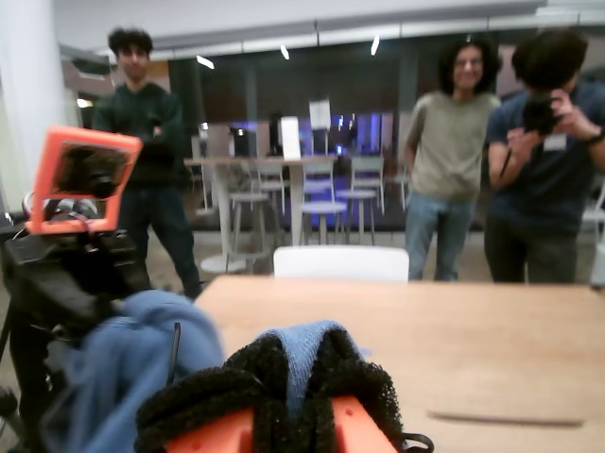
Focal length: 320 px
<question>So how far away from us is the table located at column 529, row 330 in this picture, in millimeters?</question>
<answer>682mm.</answer>
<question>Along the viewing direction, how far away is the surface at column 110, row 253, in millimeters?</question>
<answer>211mm.</answer>
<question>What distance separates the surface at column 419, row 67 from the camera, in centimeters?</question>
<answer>340.0cm.</answer>
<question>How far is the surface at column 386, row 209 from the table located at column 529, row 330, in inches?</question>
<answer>110.5in.</answer>
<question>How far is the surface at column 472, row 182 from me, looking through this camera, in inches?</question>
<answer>61.4in.</answer>
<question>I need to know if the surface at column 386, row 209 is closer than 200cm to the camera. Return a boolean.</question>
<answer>False</answer>
